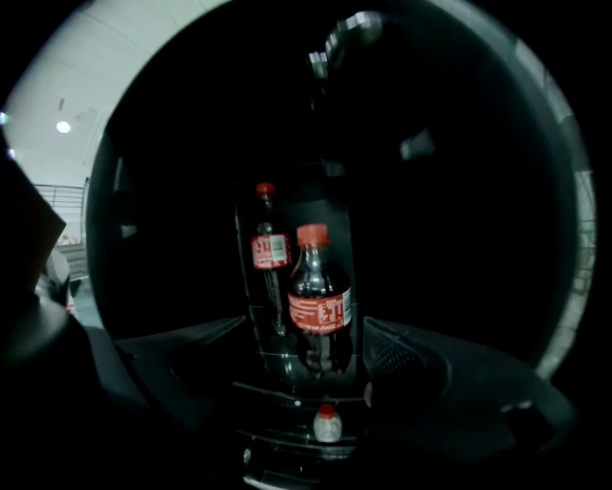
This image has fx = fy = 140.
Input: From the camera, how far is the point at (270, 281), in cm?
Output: Along the camera's viewing axis, the point at (270, 281) is 19.8 cm out.
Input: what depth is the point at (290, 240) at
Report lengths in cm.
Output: From the viewpoint of this photo, the point at (290, 240) is 20.8 cm away.
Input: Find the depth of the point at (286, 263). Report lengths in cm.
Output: The distance between the lens and the point at (286, 263) is 19.7 cm.
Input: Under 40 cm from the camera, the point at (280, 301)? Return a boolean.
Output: True
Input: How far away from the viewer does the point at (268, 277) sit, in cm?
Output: From where the picture was taken, the point at (268, 277) is about 19.8 cm away.
